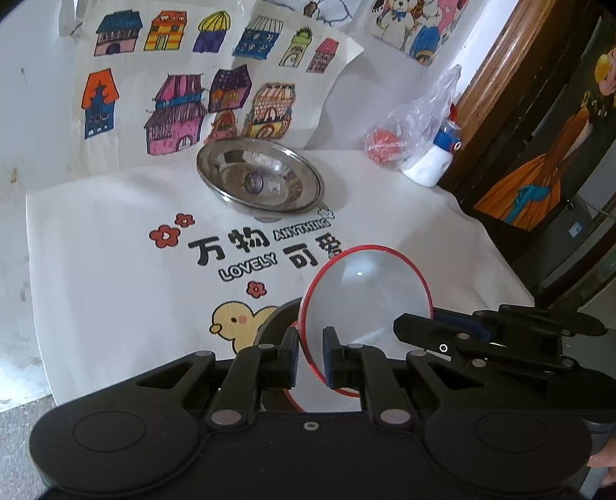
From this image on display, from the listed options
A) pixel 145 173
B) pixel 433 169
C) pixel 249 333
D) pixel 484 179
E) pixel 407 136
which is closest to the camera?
pixel 249 333

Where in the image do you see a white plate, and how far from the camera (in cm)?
[366, 292], 17.1 cm

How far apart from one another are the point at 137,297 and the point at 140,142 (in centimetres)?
20.0

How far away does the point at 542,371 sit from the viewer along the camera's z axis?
0.096m

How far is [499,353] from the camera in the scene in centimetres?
11.6

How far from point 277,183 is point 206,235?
13.5 cm

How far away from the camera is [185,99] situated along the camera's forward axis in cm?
27.6

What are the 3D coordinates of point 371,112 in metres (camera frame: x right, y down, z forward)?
(0.122, -0.306, 0.509)

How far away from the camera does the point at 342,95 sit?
1.414 feet

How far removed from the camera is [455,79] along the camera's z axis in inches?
15.88

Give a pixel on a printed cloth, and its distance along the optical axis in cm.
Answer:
(116, 277), 21.1 cm

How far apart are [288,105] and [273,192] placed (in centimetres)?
15.2

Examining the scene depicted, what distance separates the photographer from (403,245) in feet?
1.332

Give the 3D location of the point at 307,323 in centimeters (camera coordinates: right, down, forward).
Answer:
(-0.2, 3.0, 14.7)

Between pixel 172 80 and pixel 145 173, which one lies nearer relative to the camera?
pixel 172 80

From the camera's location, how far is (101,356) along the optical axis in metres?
0.167

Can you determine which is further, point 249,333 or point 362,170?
point 362,170

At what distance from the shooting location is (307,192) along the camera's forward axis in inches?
13.91

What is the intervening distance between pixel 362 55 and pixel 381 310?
1.387ft
